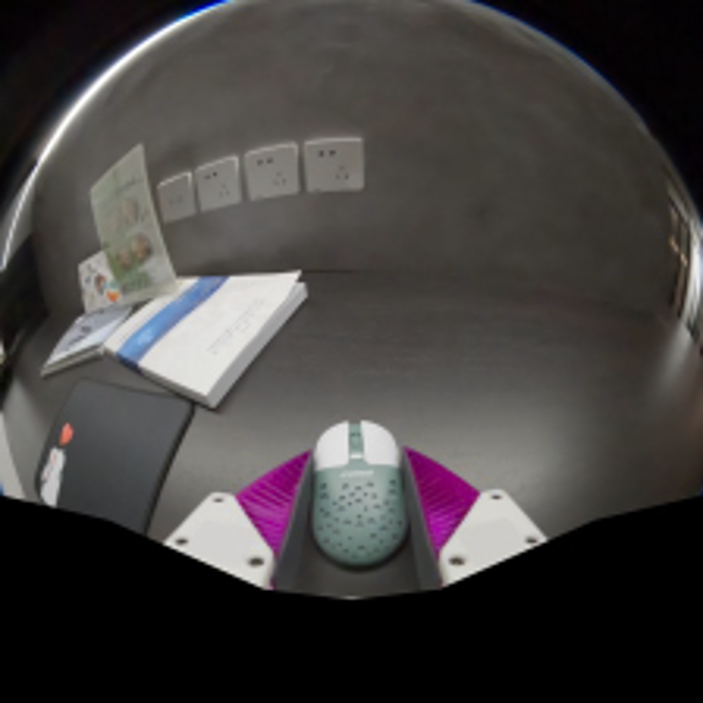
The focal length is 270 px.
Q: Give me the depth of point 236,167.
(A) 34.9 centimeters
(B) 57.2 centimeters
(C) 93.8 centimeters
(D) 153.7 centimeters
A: A
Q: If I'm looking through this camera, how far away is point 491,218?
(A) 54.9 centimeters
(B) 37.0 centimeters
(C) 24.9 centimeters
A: B
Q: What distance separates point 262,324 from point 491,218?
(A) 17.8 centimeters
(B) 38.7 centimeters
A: B
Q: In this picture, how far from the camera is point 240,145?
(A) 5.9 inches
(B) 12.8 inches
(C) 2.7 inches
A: B
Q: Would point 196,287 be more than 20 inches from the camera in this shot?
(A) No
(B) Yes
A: A
